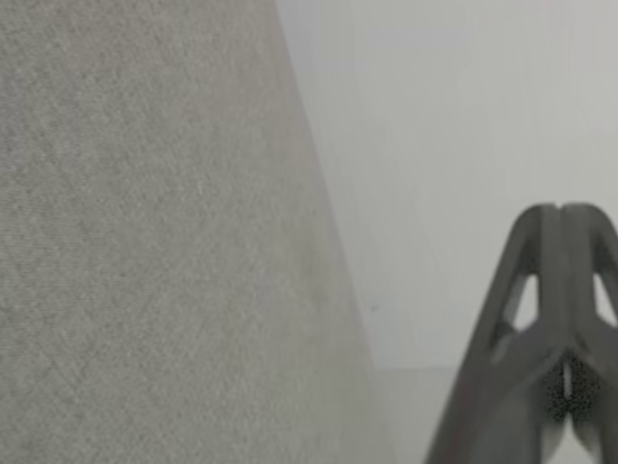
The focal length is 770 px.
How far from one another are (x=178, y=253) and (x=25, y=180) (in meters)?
0.09

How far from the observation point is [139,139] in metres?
0.30

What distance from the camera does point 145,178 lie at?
0.30 meters

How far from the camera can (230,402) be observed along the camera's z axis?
0.37 meters

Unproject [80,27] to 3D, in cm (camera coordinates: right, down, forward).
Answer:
(-6.8, -6.4, 26.3)

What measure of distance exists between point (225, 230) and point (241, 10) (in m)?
0.11

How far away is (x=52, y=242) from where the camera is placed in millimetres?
255

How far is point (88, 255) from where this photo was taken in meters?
0.27

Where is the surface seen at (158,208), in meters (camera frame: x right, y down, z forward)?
(-0.051, -0.010, 0.307)

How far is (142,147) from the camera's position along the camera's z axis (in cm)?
29.8

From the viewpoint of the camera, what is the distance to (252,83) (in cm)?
39.3

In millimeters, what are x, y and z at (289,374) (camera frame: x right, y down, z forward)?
(-8, 73, 443)

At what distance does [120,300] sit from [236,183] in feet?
0.33

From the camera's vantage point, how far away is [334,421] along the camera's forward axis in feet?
1.72

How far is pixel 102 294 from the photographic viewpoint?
0.915 feet
